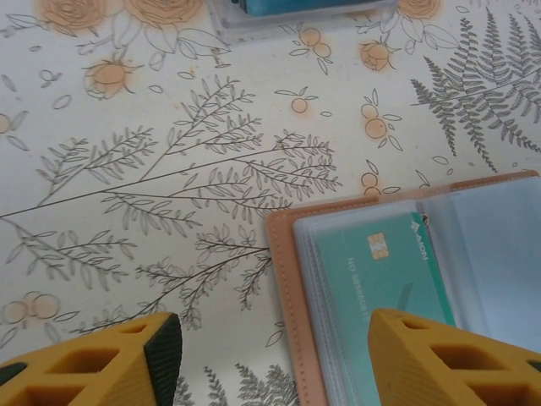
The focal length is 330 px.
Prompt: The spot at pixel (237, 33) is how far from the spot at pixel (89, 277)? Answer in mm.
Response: 135 millimeters

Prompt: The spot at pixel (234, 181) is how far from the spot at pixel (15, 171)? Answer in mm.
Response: 90 millimeters

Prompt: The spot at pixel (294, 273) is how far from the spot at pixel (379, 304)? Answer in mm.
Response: 39 millimeters

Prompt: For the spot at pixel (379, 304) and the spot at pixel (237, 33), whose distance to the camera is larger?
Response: the spot at pixel (237, 33)

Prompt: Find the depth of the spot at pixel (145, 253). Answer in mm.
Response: 139 millimeters

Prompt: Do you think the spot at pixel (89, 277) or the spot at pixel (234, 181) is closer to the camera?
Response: the spot at pixel (89, 277)

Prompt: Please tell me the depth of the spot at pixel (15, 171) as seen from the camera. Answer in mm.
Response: 134 millimeters

